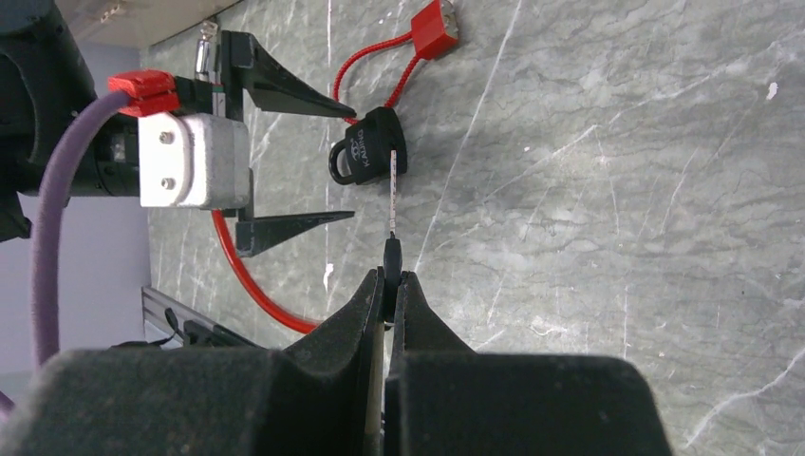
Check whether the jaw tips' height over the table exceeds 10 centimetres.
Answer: Yes.
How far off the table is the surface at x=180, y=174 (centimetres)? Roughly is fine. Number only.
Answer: 20
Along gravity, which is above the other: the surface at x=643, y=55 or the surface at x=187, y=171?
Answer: surface at x=187, y=171
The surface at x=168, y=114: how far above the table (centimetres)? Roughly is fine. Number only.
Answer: 20
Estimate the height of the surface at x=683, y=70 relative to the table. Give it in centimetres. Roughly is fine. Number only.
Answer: 0
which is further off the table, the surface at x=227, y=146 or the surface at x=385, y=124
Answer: surface at x=227, y=146
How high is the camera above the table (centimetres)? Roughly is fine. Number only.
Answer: 28
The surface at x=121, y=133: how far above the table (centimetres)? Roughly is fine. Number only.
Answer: 19
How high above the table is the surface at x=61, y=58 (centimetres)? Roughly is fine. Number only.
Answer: 22
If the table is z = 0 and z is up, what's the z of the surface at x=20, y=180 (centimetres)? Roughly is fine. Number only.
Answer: 23
